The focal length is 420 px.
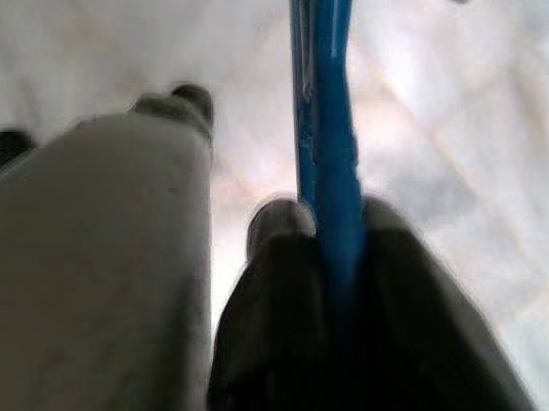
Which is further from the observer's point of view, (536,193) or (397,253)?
(536,193)

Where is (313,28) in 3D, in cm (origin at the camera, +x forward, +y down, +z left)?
(8.9, -3.9, -0.8)

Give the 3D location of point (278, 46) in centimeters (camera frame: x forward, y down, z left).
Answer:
(54.8, -21.2, -0.4)

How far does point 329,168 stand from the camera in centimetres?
7.7

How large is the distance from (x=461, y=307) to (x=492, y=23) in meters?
0.652

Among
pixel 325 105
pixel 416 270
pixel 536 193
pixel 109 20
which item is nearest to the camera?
pixel 416 270

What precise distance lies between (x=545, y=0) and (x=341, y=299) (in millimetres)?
712

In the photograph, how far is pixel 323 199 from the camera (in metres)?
0.073

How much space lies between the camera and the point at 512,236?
0.653 m

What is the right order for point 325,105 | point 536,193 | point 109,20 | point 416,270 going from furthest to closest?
point 536,193 > point 109,20 > point 325,105 > point 416,270

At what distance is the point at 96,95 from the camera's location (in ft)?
1.753

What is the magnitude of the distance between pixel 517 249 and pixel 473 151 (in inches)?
6.89

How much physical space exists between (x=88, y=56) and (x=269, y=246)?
55.4 cm

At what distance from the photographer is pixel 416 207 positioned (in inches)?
24.37

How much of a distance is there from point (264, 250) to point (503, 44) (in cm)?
66.2

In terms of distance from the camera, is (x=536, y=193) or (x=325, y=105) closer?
(x=325, y=105)

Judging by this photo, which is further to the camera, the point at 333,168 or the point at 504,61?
the point at 504,61

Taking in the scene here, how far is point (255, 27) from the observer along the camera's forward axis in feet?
1.772

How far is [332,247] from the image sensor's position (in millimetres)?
69

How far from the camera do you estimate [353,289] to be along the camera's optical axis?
0.067 metres

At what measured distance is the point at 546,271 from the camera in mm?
672

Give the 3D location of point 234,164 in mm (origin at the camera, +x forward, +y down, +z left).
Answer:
(569, -57, 56)
